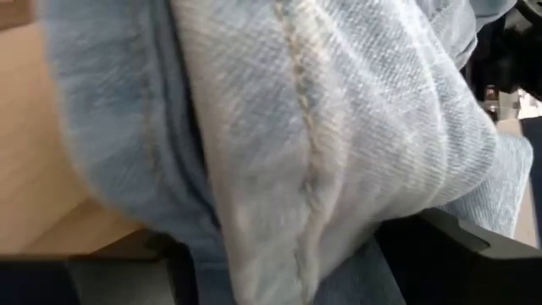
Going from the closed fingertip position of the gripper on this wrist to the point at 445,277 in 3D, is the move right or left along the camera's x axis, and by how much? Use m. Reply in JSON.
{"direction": "right", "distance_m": 0.031}

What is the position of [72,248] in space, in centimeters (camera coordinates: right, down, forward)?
(-5.5, 2.7, 7.6)

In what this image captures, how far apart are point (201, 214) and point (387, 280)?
2.50 inches

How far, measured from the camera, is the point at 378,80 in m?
0.062

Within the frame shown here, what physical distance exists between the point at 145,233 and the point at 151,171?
0.016m

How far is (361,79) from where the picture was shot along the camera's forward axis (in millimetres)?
60

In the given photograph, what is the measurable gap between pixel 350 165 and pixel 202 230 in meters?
0.038

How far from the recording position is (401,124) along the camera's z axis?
62mm

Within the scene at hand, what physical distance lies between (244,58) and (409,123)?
4.0 cm

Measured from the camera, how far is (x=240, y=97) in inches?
2.10

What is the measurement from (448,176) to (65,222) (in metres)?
0.100

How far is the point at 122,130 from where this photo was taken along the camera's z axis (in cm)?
6.0

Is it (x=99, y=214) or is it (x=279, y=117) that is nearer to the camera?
(x=279, y=117)

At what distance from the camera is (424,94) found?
0.065 m

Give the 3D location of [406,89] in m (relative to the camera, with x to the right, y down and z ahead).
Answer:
(0.032, -0.015, 0.064)

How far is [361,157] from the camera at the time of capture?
2.38 inches

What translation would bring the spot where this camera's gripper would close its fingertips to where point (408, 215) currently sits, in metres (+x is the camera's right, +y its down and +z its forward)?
(0.028, -0.001, -0.032)

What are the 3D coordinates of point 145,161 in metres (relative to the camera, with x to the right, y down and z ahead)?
(-0.028, 0.002, 0.061)

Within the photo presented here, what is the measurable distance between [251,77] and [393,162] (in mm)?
36

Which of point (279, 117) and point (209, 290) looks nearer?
point (279, 117)

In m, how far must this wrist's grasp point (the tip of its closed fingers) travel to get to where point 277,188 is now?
0.054

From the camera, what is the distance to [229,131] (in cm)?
5.4

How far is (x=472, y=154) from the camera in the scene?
0.222ft
